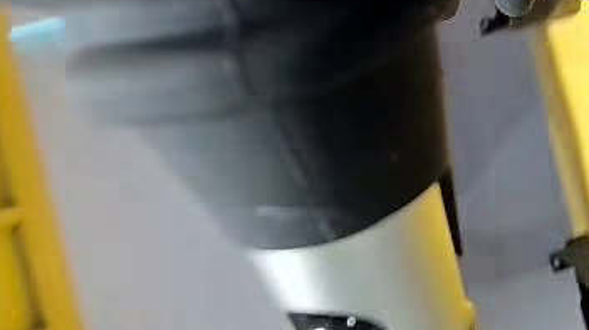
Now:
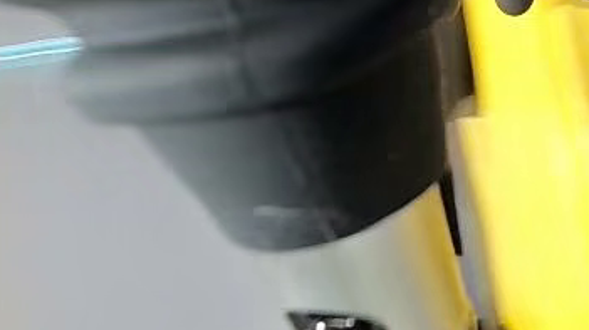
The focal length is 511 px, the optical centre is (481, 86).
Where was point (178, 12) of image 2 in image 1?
on the gripper
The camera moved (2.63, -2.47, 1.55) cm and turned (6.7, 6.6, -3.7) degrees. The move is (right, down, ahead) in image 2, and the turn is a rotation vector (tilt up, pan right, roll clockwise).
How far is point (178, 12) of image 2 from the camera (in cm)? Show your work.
Same point in image 1: it moves with the camera, so can't triangulate
Depth by eye: about 6.2 cm
